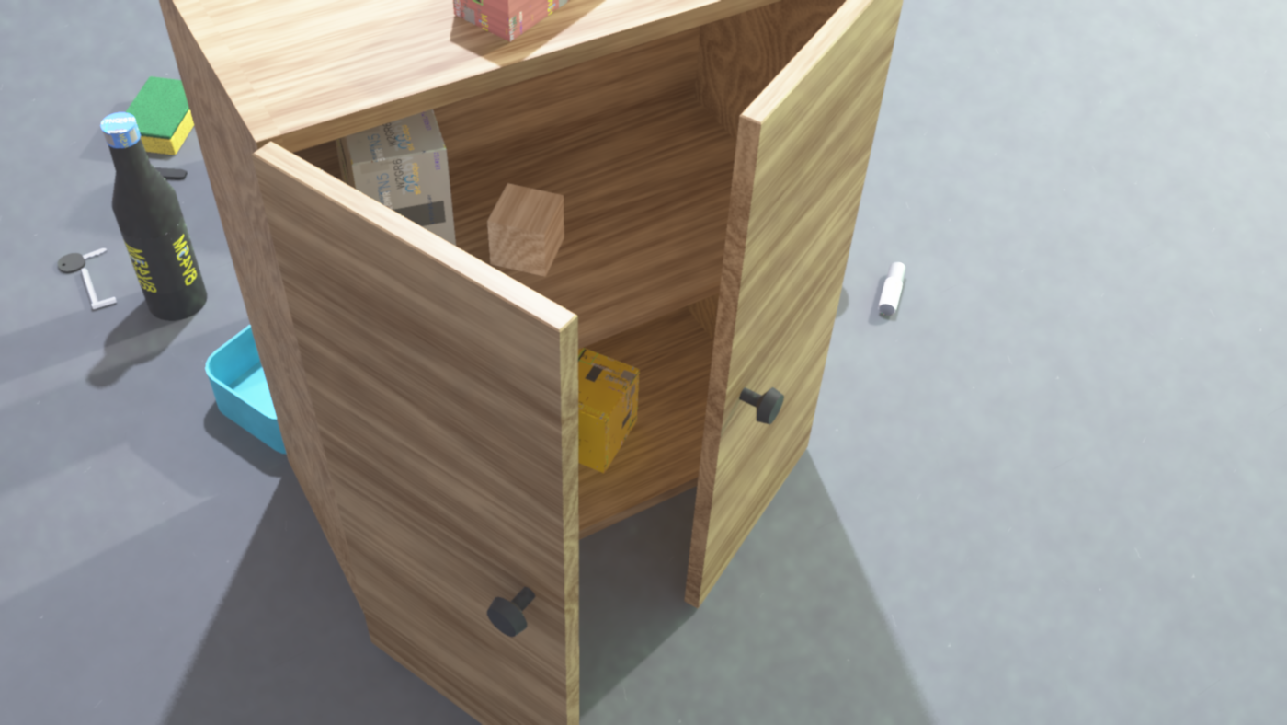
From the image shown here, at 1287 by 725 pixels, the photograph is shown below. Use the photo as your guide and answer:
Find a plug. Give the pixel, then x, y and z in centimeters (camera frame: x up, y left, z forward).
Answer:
(172, 173), at (21.5, 53.6, 147.0)

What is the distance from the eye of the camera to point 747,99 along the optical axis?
108.1 centimetres

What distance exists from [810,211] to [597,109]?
28.8 centimetres

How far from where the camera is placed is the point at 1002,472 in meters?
1.238

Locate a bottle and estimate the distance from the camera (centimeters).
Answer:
[153,226], 123.4 centimeters

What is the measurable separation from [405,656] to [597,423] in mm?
259

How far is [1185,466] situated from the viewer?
1.250 metres

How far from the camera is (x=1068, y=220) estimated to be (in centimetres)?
148.0

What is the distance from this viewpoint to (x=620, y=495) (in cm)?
118.7

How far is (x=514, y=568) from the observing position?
2.687ft

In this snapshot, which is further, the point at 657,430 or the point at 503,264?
the point at 657,430

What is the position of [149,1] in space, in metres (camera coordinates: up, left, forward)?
(0.475, 0.650, 1.701)

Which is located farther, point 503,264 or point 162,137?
point 162,137

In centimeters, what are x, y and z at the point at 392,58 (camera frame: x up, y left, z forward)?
(17.8, 14.7, 75.6)

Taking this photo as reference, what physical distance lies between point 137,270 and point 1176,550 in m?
1.030

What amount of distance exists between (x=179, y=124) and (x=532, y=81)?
0.632 m

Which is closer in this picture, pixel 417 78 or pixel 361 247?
pixel 361 247

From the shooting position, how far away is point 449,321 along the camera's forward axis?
0.676 m

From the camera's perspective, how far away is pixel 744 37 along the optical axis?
105.0 centimetres
